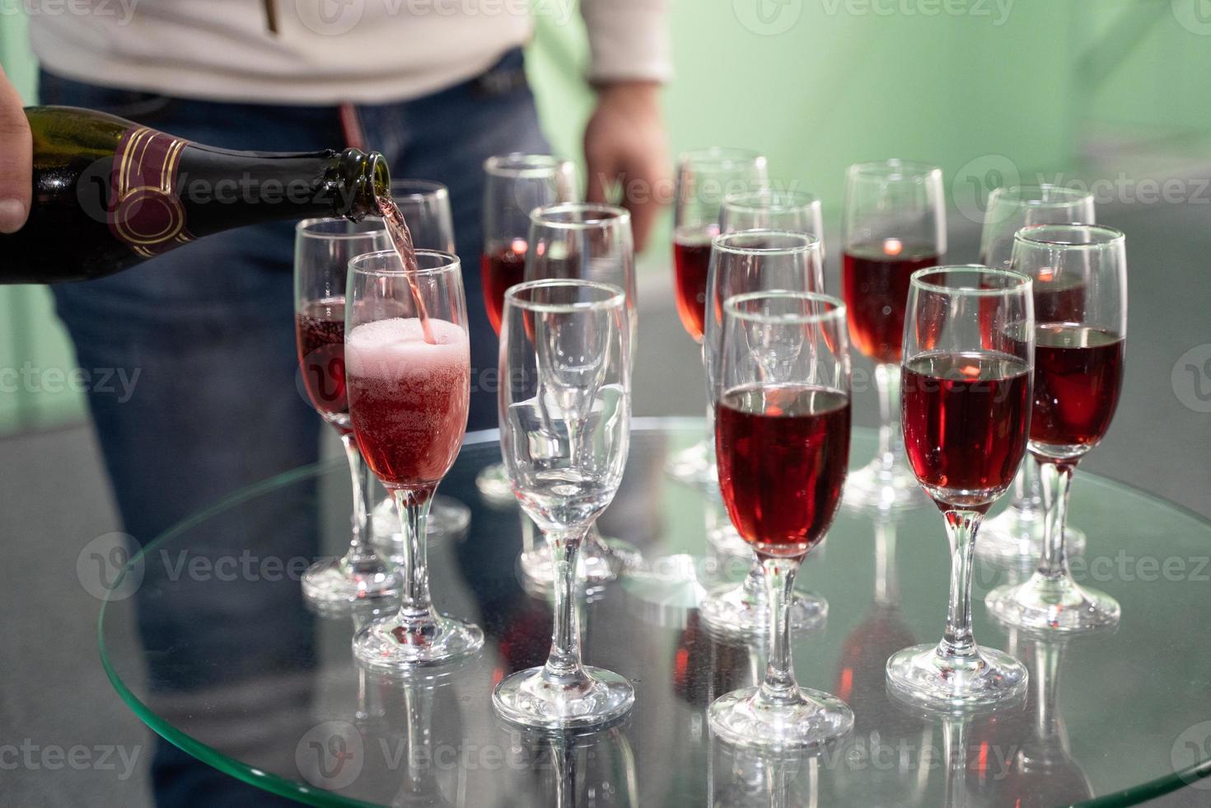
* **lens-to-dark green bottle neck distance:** 102 cm
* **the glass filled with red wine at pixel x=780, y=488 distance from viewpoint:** 86 cm
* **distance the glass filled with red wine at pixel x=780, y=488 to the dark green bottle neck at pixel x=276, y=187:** 30 cm
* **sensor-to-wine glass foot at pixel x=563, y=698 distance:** 92 cm
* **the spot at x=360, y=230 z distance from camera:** 108 cm
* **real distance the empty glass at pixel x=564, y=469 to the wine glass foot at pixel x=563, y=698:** 10 cm
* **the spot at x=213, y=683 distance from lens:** 96 cm
